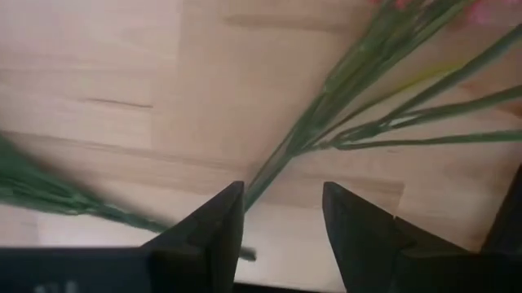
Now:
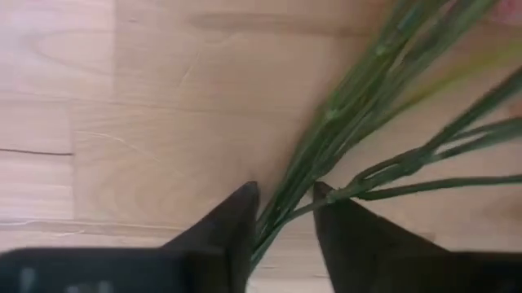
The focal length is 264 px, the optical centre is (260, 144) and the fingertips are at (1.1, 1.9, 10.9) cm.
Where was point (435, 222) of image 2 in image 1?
[405, 174]
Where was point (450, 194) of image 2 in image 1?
[417, 152]
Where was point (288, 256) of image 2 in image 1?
[290, 188]
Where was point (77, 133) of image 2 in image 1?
[154, 93]
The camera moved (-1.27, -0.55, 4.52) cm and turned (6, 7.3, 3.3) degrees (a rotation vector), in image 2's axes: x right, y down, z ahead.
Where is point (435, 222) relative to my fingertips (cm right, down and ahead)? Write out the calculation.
Match in image 1: (405, 174)
Lens distortion: small
With the camera's turn undone = (405, 174) rotated by (-6, -7.3, -3.3) degrees = (368, 193)
Disparity in x = 368 − 435 = -67 px
Pixels from centre = 368 − 260 = 108 px
Depth = (focal length × move right − pixels from centre × move ahead) ÷ disparity = (264 × (-1.27) − 108 × 4.52) ÷ (-67) = (-335.28 − 488.16) ÷ (-67) = -823.44 ÷ (-67) = 12.3 cm
Right of the camera ≈ 8.3 cm
Down from the camera ≈ 3.7 cm
Offset = (right, down, depth) − fingertips = (8.3, 3.7, 12.3) − (1.1, 1.9, 10.9) = (7.2, 1.8, 1.4) cm
Would closing now pinch that exact spot? no
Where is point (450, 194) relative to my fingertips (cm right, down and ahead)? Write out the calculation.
Match in image 1: (417, 152)
Lens distortion: small
With the camera's turn undone = (417, 152) rotated by (-6, -7.3, -3.3) degrees = (376, 171)
Disparity in x = 376 − 450 = -74 px
Pixels from centre = 376 − 260 = 116 px
Depth = (focal length × move right − pixels from centre × move ahead) ÷ disparity = (264 × (-1.27) − 116 × 4.52) ÷ (-74) = (-335.28 − 524.32) ÷ (-74) = -859.6 ÷ (-74) = 11.6 cm
Right of the camera ≈ 8.5 cm
Down from the camera ≈ 2.2 cm
Offset = (right, down, depth) − fingertips = (8.5, 2.2, 11.6) − (1.1, 1.9, 10.9) = (7.4, 0.3, 0.7) cm
Would closing now pinch that exact spot? no
